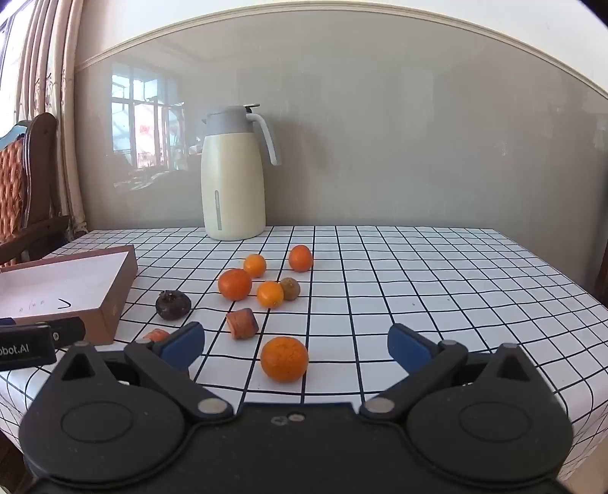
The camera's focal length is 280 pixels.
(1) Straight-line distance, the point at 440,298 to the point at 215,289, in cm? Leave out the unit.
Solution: 29.6
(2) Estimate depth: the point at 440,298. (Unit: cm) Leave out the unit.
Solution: 32.8
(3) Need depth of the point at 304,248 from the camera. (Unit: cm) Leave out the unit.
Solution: 40.8
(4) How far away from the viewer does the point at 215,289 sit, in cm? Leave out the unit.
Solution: 36.9
